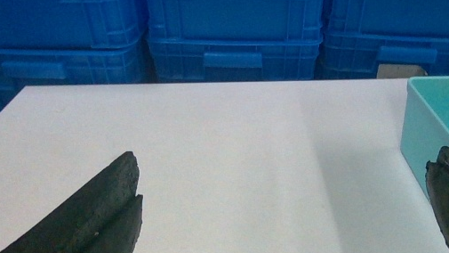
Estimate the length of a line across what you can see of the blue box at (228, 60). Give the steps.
Physical size ≈ 29.1 cm
Edge pixels: (154, 60), (315, 60)
Apparent size = 315 − 154 = 161 px
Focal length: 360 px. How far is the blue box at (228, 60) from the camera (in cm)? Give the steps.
Depth = focal length × physical size ÷ apparent size = 360 × 29.1 ÷ 161 = 65.1 cm
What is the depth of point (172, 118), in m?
0.53
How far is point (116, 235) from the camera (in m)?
0.09
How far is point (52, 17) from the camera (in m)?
0.56
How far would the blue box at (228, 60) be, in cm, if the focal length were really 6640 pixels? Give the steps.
Depth = focal length × physical size ÷ apparent size = 6640 × 29.1 ÷ 161 = 1200.1 cm
